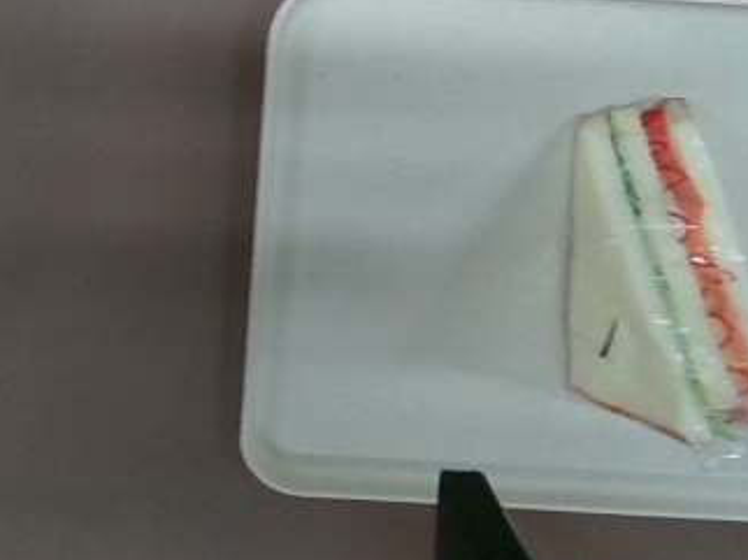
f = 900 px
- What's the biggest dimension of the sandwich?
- 14.4 cm
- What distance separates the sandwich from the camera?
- 35.5 cm
